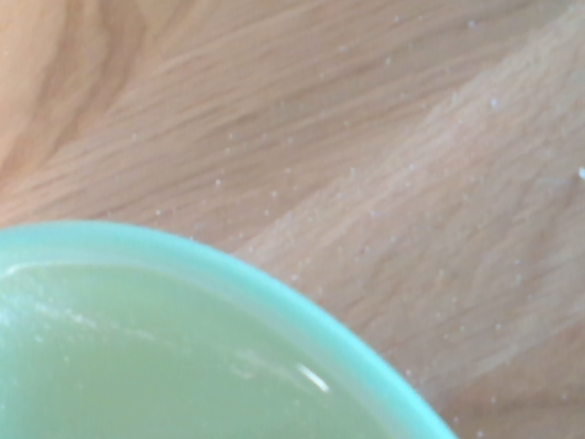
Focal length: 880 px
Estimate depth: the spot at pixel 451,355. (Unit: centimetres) It's about 16.5 cm away.
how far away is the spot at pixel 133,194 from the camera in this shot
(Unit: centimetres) 20.7 cm, roughly.
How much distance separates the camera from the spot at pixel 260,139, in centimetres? About 19.2 cm from the camera.
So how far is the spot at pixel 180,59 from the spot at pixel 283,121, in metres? It's about 0.033 m.
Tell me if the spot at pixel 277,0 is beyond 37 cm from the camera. no
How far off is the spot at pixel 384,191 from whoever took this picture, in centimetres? Looks like 17.6 cm.
